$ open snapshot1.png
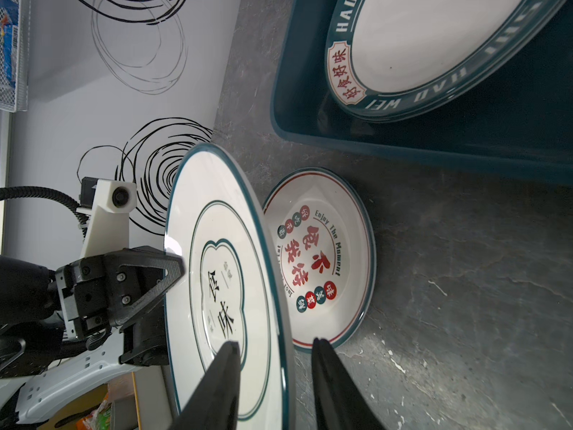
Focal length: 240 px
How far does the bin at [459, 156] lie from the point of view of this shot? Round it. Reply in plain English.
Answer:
The distance between the lens and the bin at [459, 156] is 5 inches.
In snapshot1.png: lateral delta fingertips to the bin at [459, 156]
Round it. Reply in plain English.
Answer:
The sideways correction needed to align the end effector with the bin at [459, 156] is 4 inches right.
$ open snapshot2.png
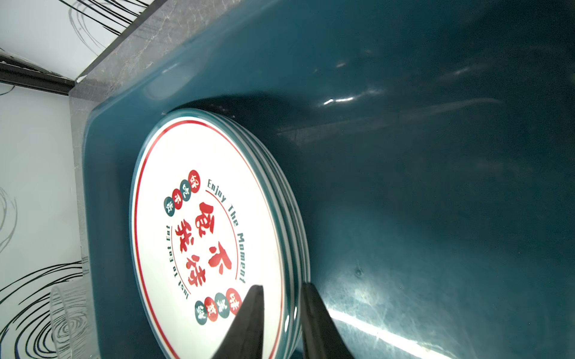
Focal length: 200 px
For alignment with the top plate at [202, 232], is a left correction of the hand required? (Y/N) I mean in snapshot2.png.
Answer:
Y.
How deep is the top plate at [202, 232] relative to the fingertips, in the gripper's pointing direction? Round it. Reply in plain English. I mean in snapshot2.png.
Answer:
Counting only the direction the gripper points, the top plate at [202, 232] is ahead of the jaw tips by 3 inches.
